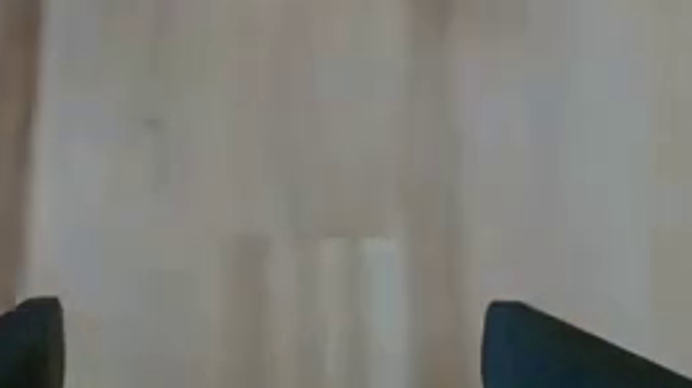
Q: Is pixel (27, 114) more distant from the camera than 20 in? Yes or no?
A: No
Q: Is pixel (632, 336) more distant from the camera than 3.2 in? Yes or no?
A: Yes
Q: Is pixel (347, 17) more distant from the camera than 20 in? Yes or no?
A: No
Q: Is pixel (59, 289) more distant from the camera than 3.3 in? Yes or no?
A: Yes
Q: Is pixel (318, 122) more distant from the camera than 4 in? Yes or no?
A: Yes
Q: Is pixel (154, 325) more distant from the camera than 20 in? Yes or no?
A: No
